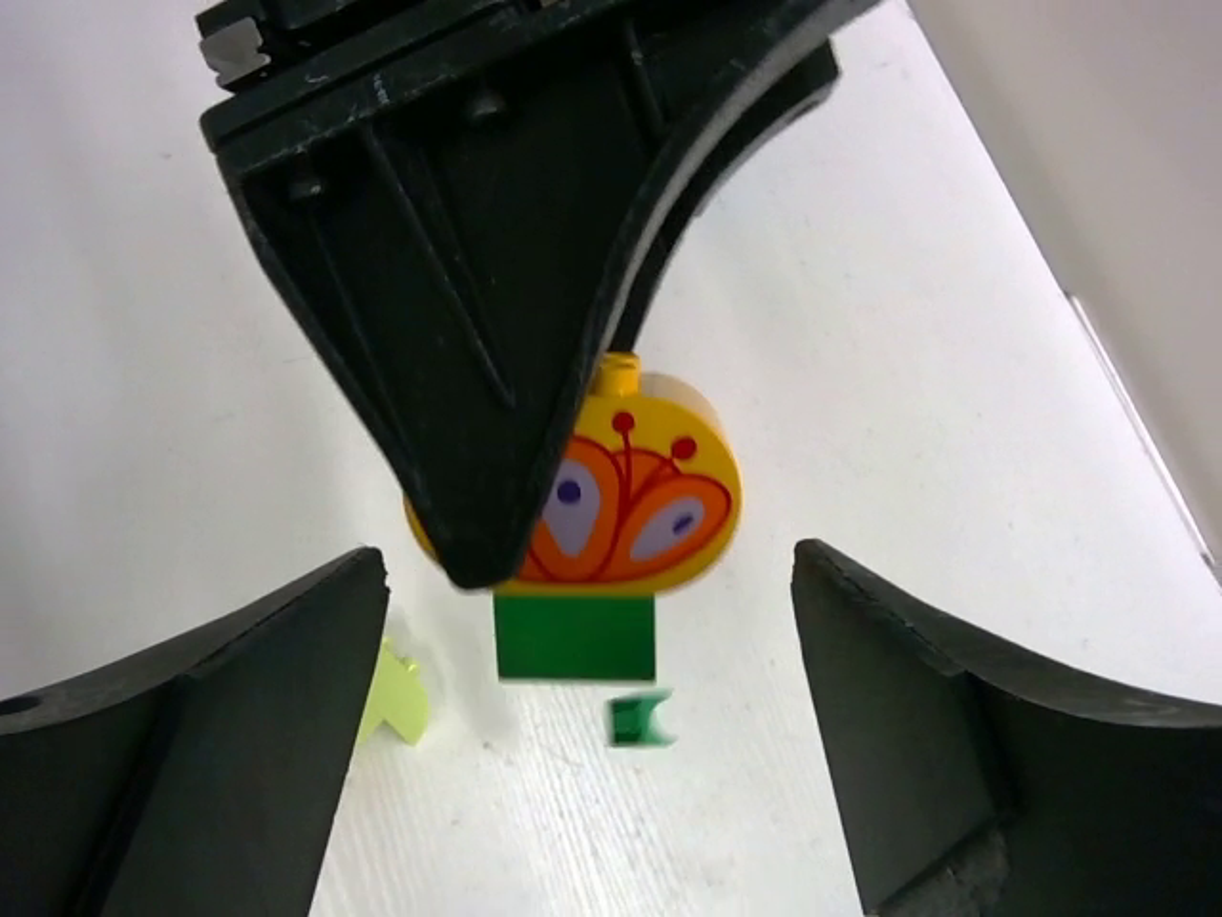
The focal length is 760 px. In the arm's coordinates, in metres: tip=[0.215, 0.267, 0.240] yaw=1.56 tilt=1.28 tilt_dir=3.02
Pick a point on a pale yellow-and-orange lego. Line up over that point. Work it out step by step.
Pale yellow-and-orange lego: pixel (642, 505)
Spot straight below the gripper: (588, 561)
Error right in the picture ≈ 0.004 m
Error up in the picture ≈ 0.006 m
Picture right, in the arm's axes = (cos(yaw), sin(yaw)) = (cos(1.56), sin(1.56)) = (0.011, 1.000)
Picture up, in the arm's axes = (-sin(yaw), cos(yaw)) = (-1.000, 0.011)
Move = error right * picture right + error up * picture up = 0.004 * (0.011, 1.000) + 0.006 * (-1.000, 0.011) = (-0.006, 0.004) m
Goal = tip + move = (0.215, 0.267) + (-0.006, 0.004) = (0.209, 0.271) m
Length of the move = sqrt((-0.006)^2 + 0.004^2) = 0.007 m
Lined up to begin with (within 0.02 m)? 0.007 < 0.02, so yes
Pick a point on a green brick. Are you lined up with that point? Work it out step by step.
Green brick: pixel (566, 639)
Spot straight below the gripper: (588, 561)
Error right in the picture ≈ -0.005 m
Error up in the picture ≈ -0.016 m
Picture right, in the arm's axes = (cos(yaw), sin(yaw)) = (cos(1.56), sin(1.56)) = (0.011, 1.000)
Picture up, in the arm's axes = (-sin(yaw), cos(yaw)) = (-1.000, 0.011)
Move = error right * picture right + error up * picture up = -0.005 * (0.011, 1.000) + (-0.016) * (-1.000, 0.011) = (0.016, -0.005) m
Goal = tip + move = (0.215, 0.267) + (0.016, -0.005) = (0.231, 0.262) m
Length of the move = sqrt(0.016^2 + (-0.005)^2) = 0.017 m
Lined up (within 0.02 m)? 0.017 < 0.02, so yes
